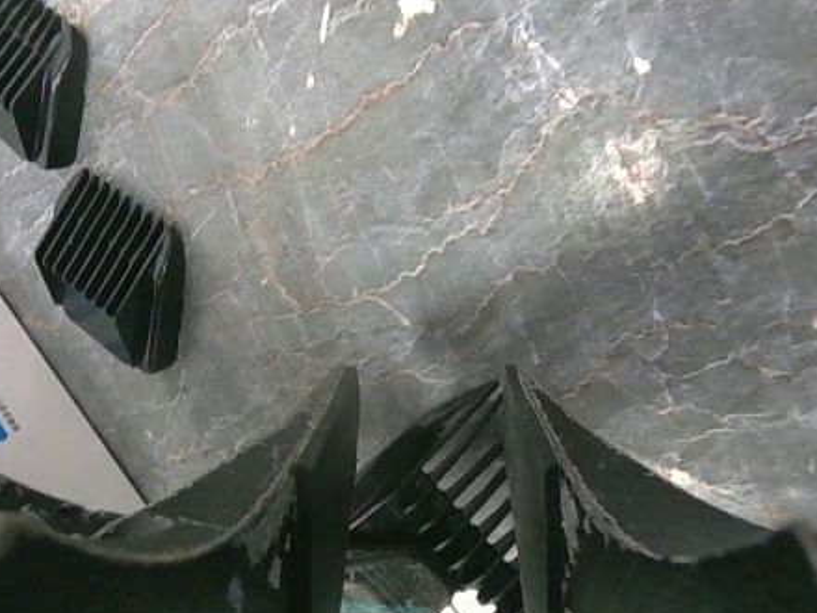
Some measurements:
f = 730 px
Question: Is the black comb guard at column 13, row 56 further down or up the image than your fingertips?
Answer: Up

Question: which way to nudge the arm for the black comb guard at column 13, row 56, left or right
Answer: Left

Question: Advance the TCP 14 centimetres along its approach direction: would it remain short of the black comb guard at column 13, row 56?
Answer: No

